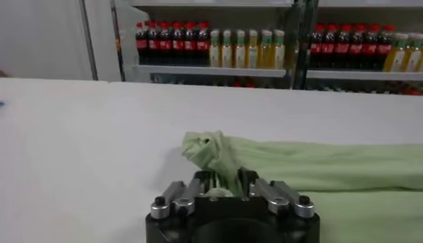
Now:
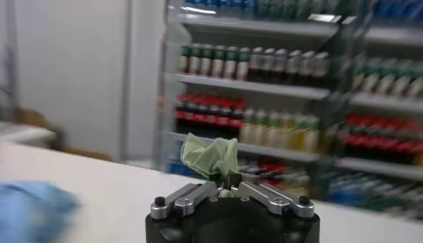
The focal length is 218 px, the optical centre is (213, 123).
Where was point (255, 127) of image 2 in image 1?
[223, 48]
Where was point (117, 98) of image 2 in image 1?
[80, 43]
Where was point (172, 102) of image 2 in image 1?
[133, 32]
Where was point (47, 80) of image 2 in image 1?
out of view
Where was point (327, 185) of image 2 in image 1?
hidden
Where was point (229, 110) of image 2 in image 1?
[194, 33]
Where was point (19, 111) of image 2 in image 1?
out of view
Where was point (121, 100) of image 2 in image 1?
[84, 44]
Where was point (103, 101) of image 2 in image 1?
[65, 48]
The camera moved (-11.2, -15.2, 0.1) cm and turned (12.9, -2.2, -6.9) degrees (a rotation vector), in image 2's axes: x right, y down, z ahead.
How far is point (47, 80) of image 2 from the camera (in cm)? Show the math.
Same point in image 1: out of view, so can't triangulate
Depth ≈ 206.0 cm
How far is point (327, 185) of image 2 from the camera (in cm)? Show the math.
Same point in image 1: hidden, so can't triangulate
Depth ≈ 116.7 cm
